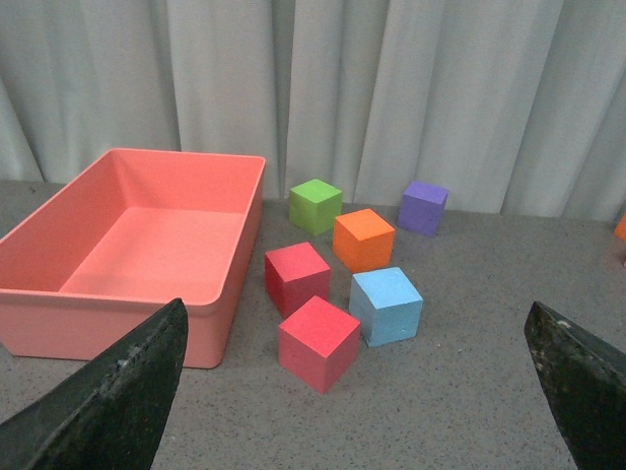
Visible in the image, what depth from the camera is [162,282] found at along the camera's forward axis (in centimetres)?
52.0

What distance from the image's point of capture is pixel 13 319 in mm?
374

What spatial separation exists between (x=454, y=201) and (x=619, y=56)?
1.009 feet

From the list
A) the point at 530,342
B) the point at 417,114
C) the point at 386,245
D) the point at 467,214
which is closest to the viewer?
the point at 530,342

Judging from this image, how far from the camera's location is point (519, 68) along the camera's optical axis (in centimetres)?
58.3

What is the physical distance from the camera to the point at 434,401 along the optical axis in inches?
15.42

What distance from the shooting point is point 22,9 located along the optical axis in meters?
0.602

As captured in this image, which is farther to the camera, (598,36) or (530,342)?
(598,36)

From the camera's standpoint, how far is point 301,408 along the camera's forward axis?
378mm

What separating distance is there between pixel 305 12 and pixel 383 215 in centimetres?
33.5

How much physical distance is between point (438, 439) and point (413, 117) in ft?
1.509

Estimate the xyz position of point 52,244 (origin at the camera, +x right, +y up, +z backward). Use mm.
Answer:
(-311, -11, -482)

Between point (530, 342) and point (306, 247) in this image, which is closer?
point (530, 342)

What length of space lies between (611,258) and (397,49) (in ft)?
1.520

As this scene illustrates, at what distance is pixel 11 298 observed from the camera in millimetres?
355

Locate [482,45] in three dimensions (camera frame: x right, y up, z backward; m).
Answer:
(0.244, 0.273, -0.579)

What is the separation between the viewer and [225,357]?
42.6 centimetres

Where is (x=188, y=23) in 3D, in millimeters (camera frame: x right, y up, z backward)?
(-180, 304, -585)

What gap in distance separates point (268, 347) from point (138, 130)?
449mm

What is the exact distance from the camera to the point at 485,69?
0.595 m

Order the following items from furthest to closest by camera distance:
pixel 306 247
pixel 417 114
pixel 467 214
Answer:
pixel 467 214, pixel 417 114, pixel 306 247

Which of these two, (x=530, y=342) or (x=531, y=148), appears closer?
(x=530, y=342)

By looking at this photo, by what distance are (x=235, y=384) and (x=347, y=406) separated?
0.365 feet
